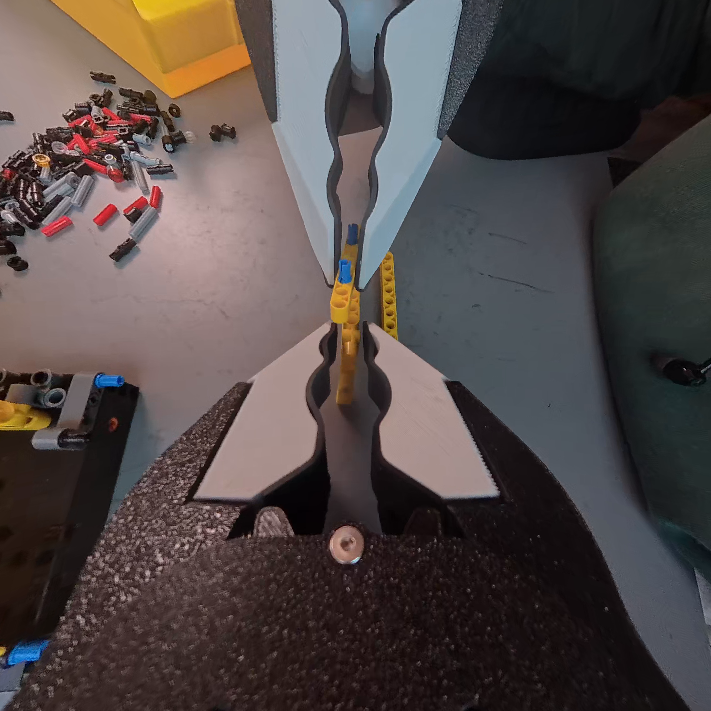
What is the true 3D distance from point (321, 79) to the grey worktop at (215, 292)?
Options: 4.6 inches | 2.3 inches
4.6 inches
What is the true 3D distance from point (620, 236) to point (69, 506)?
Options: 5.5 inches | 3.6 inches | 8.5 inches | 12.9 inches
12.9 inches
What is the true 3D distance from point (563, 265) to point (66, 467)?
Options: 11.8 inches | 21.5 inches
11.8 inches
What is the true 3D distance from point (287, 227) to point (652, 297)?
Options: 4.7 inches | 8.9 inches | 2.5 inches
8.9 inches
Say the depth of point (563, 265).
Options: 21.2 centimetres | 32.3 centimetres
21.2 centimetres
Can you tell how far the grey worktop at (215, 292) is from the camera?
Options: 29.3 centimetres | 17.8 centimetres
17.8 centimetres
